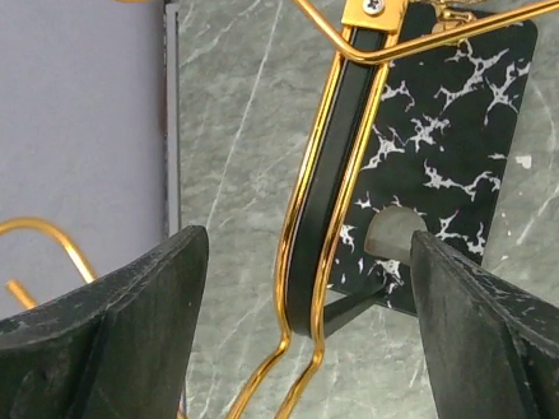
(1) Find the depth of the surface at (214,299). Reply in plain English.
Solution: The surface at (214,299) is at a depth of 0.49 m.
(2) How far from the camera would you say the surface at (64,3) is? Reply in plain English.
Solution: The depth of the surface at (64,3) is 0.42 m.
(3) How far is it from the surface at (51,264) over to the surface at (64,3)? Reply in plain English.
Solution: Between the surface at (51,264) and the surface at (64,3), the distance is 0.22 m.
